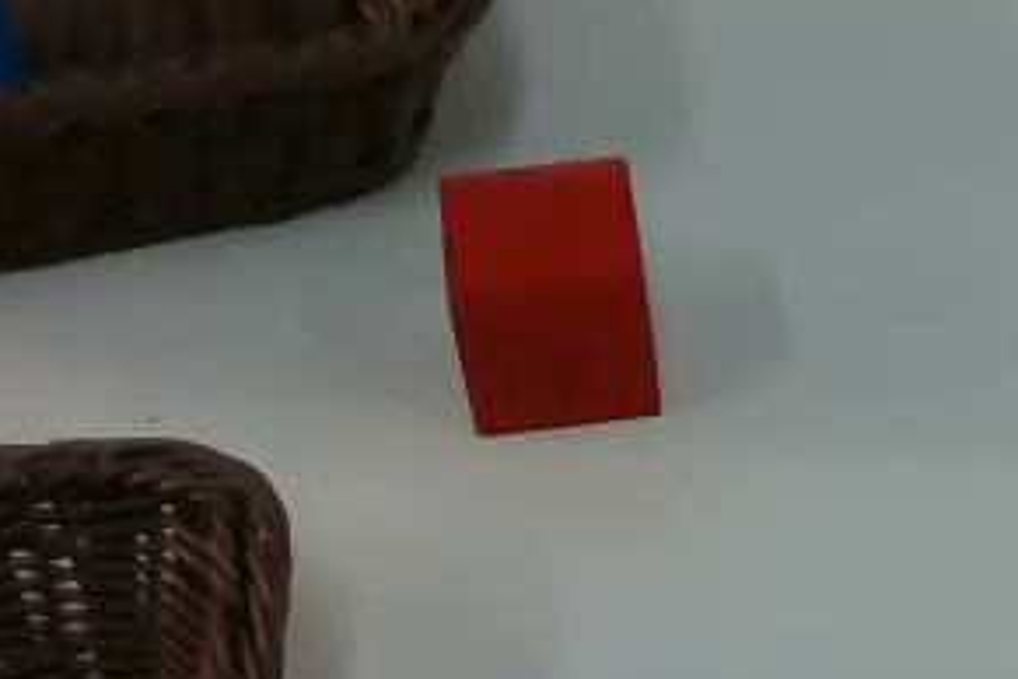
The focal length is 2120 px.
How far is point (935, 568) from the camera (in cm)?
52.1
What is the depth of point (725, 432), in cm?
55.5
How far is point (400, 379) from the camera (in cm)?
57.4
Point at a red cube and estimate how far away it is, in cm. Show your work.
Position in the image: (550, 292)
Opposite edges: (533, 164), (564, 428)
Size in the image = √((564 - 533)² + (428 - 164)²) = 266 px
Physical size ≈ 6.8 cm
Depth = focal length × physical size / size in the image = 2120 × 6.8 / 266 = 54.2 cm
